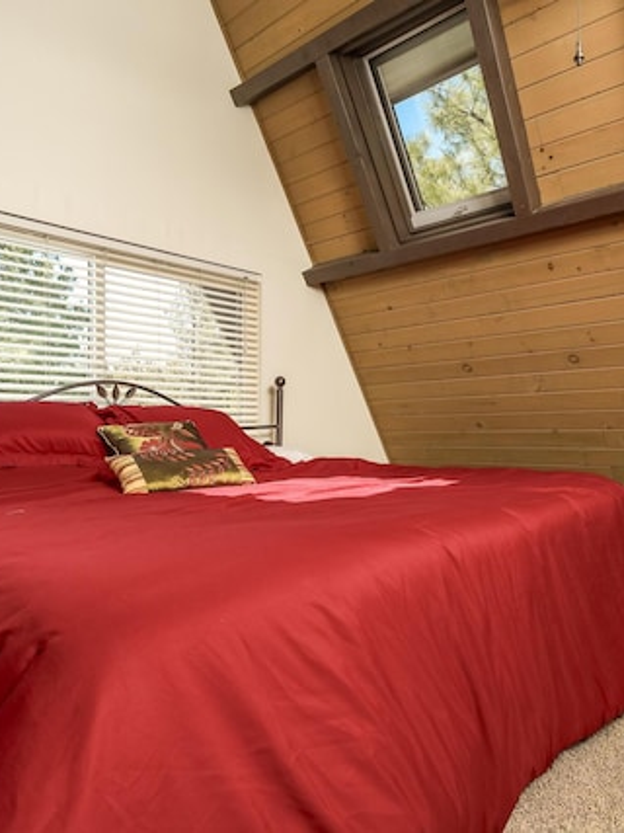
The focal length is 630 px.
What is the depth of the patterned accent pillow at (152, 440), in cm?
221.1
